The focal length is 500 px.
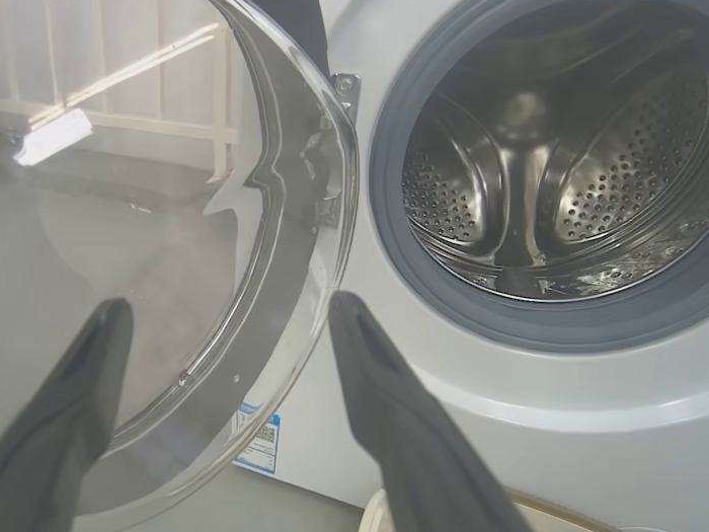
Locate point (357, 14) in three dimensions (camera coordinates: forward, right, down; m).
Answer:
(0.418, 0.002, -0.208)

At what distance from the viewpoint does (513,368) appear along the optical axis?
21.21 inches

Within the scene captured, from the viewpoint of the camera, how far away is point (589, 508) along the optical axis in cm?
57.1

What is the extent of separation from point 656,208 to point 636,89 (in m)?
0.170

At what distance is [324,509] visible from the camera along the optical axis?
25.58 inches

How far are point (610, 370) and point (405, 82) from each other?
32.8 centimetres

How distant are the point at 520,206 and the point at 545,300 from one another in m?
0.325

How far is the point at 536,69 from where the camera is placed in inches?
28.82

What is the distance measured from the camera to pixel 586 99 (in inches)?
29.27

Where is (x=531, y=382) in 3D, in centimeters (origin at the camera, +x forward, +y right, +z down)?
(54.0, 17.0, 11.6)

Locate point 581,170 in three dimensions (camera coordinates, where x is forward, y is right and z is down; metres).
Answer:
(0.785, 0.317, -0.136)

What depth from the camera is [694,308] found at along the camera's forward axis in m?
0.483

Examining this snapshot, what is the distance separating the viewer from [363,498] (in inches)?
24.78

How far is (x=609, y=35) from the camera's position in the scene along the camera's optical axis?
0.698 metres

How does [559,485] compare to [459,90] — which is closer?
[559,485]

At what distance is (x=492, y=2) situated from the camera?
1.327 ft

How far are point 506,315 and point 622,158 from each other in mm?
391

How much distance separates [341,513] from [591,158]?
59.4 cm

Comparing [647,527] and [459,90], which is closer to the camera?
[647,527]

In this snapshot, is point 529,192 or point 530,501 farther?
point 529,192

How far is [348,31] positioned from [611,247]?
566 mm
